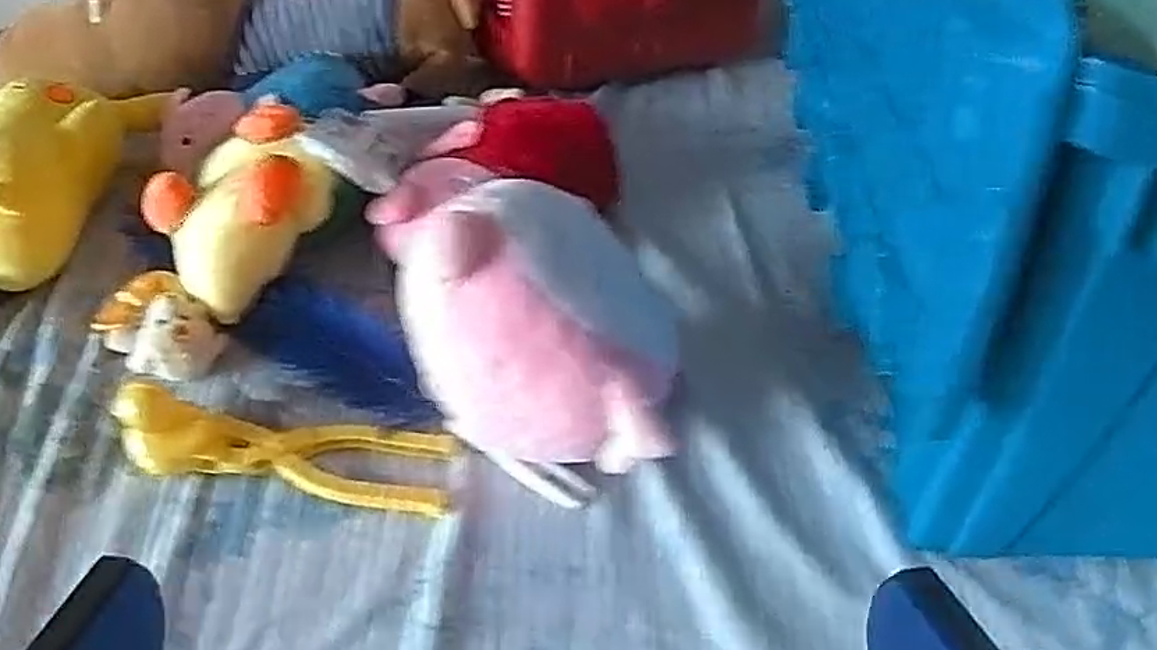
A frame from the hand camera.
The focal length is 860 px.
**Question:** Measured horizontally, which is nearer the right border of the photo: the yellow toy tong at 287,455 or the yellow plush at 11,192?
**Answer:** The yellow toy tong.

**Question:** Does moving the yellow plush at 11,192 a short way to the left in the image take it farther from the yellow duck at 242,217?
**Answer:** Yes.

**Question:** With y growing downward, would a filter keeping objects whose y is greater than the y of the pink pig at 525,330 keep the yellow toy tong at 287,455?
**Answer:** Yes.

